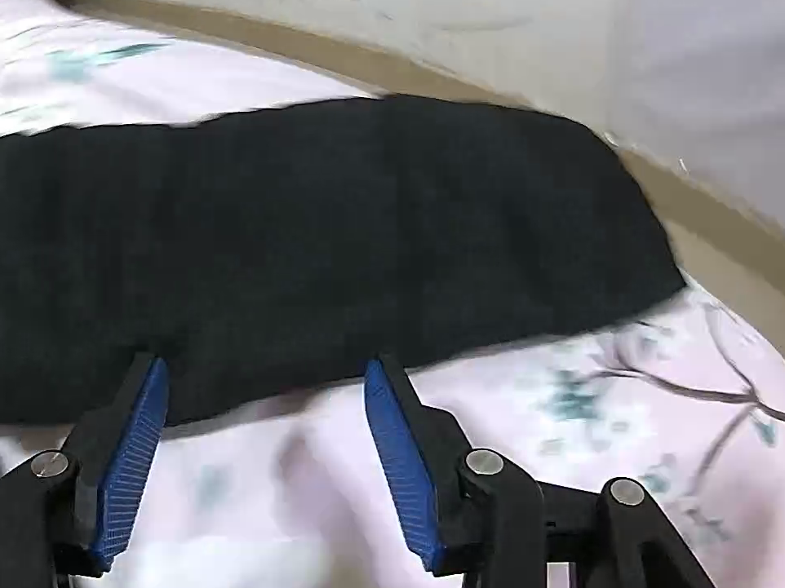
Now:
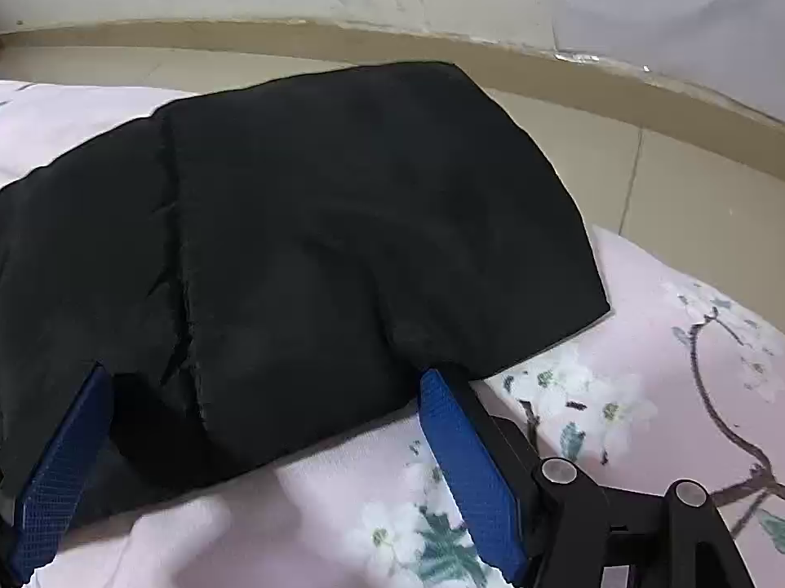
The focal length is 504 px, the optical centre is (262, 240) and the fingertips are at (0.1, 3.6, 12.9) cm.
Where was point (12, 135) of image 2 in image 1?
[183, 74]
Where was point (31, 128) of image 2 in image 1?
[205, 73]
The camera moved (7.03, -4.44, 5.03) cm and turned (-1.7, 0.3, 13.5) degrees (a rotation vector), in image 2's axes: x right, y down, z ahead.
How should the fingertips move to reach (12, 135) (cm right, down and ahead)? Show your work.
Match in image 1: (183, 74)
Lens distortion: too large to triangulate
Estimated depth ≈ 27.4 cm
Right of the camera ≈ -15.1 cm
Down from the camera ≈ -6.4 cm
Offset = (right, down, depth) - fingertips = (-15.1, -6.4, 27.4) - (0.1, 3.6, 12.9) = (-15.2, -10.0, 14.5) cm
Would the fingertips close on that exact spot? no
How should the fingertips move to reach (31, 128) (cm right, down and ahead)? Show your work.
Match in image 1: (205, 73)
Lens distortion: too large to triangulate
Estimated depth ≈ 27.4 cm
Right of the camera ≈ -13.8 cm
Down from the camera ≈ -6.7 cm
Offset = (right, down, depth) - fingertips = (-13.8, -6.7, 27.4) - (0.1, 3.6, 12.9) = (-13.9, -10.3, 14.5) cm
Would the fingertips close on that exact spot? no
